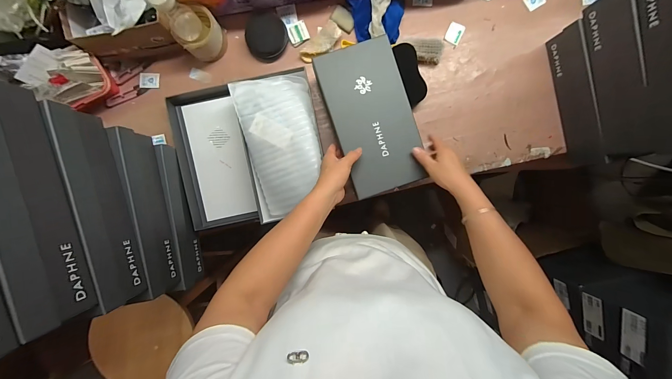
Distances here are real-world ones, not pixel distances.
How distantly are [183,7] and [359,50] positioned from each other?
0.35m

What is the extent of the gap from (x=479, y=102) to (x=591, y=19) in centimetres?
23.3

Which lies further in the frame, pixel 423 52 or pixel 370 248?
pixel 423 52

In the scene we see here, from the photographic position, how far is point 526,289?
1.274 feet

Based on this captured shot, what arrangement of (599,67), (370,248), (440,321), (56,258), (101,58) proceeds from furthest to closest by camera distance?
(101,58) → (599,67) → (370,248) → (56,258) → (440,321)

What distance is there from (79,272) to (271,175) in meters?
0.33

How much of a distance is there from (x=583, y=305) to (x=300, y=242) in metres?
0.75

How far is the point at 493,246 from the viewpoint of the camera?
440mm

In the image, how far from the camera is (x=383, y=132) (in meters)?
0.57

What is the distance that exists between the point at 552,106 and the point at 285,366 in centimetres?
78.0

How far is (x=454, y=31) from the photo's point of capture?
66.2cm

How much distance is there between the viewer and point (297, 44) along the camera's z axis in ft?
2.15

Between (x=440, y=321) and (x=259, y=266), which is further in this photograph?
(x=259, y=266)

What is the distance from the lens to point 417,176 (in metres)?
0.57

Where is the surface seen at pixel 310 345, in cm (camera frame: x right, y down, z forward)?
(-2.3, 13.9, 25.5)

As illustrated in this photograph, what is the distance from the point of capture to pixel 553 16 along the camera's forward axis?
2.218 feet

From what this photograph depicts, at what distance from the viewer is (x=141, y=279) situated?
18.37 inches

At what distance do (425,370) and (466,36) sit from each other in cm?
70.1

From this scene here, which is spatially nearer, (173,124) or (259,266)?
(259,266)

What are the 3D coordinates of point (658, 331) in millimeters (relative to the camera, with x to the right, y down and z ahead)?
(613, 270, 541)

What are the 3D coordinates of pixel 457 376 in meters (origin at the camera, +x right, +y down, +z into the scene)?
(0.099, 0.152, 0.231)

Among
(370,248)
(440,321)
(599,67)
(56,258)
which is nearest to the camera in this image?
(440,321)

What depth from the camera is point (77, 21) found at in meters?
0.58
